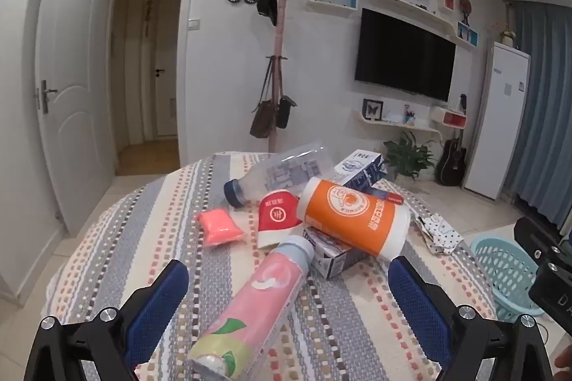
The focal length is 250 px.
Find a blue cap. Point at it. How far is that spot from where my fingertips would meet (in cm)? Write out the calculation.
Where the fingertips would meet: at (288, 256), depth ≈ 13.1 cm
Blue cap: at (231, 189), depth ≈ 35.0 cm
Ahead = object depth - fingertip depth = 35.0 - 13.1 = 21.9 cm
Right of the fingertips ≈ -8.2 cm
Down from the fingertips ≈ -3.8 cm
Straight-line distance = √(ahead² + right² + down²) = √(21.9² + (-8.2)² + (-3.8)²) = 23.7 cm
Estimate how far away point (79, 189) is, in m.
1.306
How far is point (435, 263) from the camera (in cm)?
29.0
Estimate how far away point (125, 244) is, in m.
0.268
